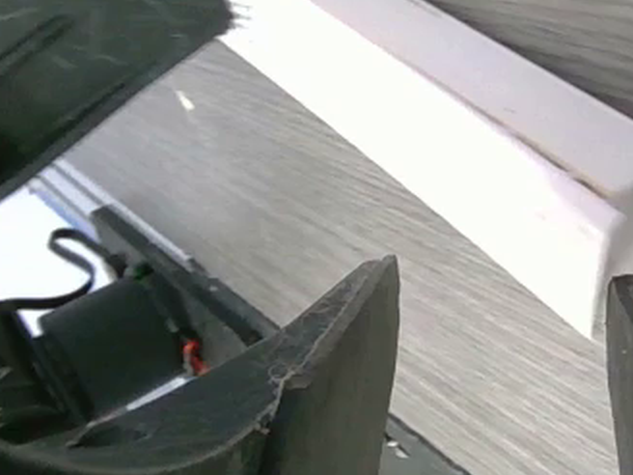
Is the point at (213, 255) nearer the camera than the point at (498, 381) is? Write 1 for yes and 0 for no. 0
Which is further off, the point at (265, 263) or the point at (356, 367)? The point at (265, 263).
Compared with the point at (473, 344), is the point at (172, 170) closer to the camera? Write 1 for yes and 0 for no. 0
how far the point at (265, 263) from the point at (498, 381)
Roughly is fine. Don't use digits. Fifteen centimetres.
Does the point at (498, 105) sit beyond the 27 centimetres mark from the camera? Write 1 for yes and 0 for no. 0
